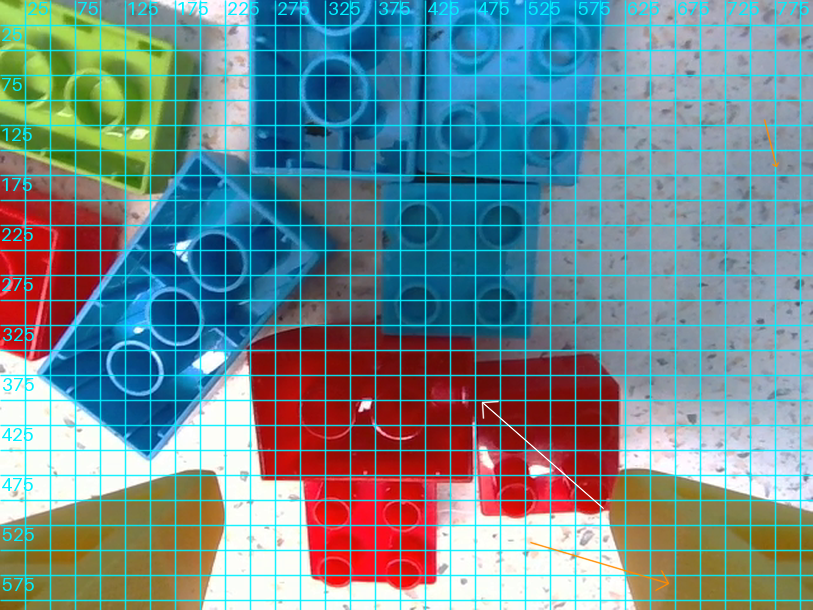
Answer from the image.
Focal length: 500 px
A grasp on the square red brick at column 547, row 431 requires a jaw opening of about 3.1 centimeters.
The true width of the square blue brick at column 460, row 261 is 3.1 centimeters.
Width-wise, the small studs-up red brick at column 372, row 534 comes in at 3.1 centimeters.
